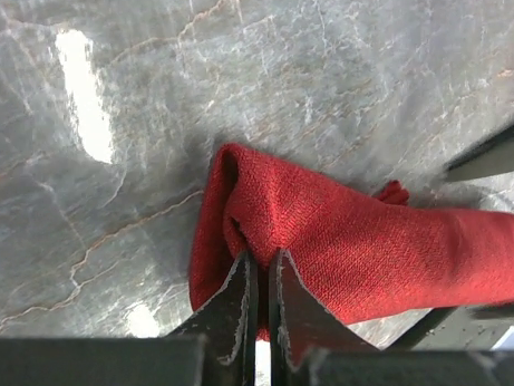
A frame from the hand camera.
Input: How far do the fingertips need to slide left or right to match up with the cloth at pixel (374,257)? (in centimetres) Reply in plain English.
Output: The sideways correction needed to align the end effector with the cloth at pixel (374,257) is 4.3cm to the right.
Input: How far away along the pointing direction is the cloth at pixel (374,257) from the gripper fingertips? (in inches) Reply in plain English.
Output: The approach depth from the fingertips to the cloth at pixel (374,257) is about 0.6in.
